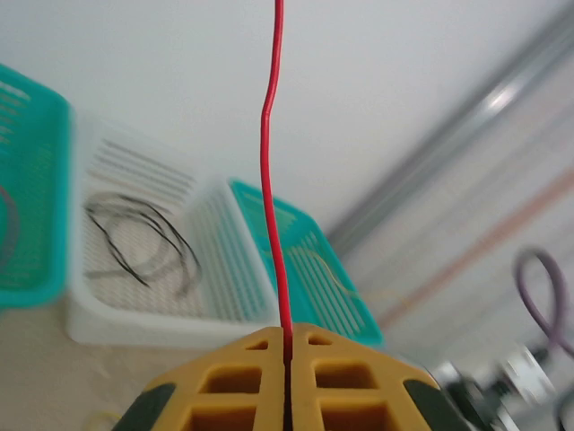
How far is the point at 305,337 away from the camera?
8.3 cm

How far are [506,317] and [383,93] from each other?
0.550 meters

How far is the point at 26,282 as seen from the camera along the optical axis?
30.0 cm

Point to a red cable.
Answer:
[266, 180]

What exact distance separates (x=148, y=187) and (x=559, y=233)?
803 millimetres

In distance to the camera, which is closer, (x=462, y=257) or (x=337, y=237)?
(x=462, y=257)

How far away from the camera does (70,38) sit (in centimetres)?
53.4

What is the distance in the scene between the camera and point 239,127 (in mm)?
739

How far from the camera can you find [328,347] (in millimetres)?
77

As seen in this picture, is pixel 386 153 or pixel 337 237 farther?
pixel 337 237

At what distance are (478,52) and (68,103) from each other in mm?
865

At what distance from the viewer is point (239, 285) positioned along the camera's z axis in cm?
51.4

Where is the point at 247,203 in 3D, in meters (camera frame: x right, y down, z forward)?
(-0.073, -0.020, 0.725)

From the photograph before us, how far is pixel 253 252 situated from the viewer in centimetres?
53.2

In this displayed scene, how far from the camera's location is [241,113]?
71.9cm

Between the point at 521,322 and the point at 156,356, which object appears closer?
the point at 156,356

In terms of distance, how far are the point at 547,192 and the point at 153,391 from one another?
897 millimetres

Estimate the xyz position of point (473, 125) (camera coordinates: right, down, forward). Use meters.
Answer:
(0.480, -0.221, 0.873)
